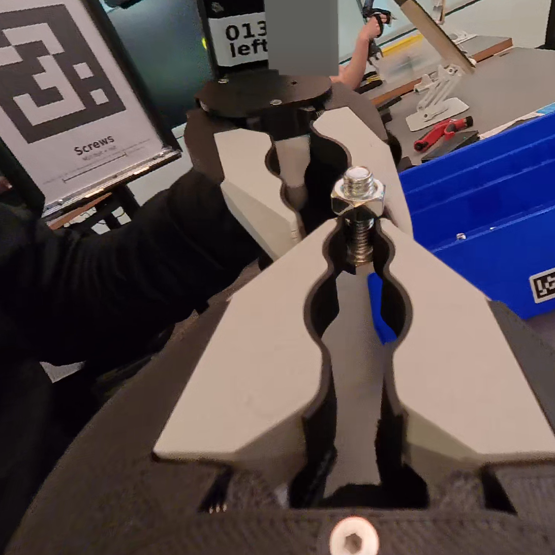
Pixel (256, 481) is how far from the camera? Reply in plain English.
From the lens, pixel (256, 481) is about 62 millimeters away.
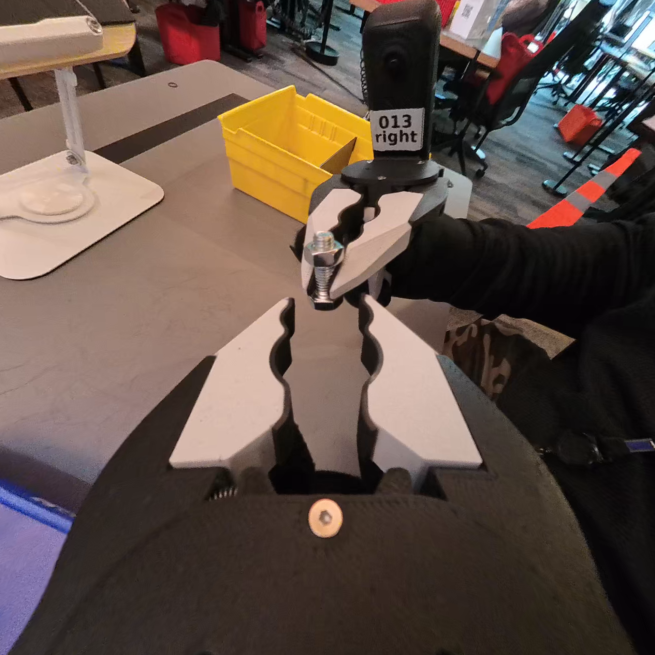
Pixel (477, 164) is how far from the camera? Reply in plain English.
From the lens, pixel (477, 164) is about 2542 millimeters away.
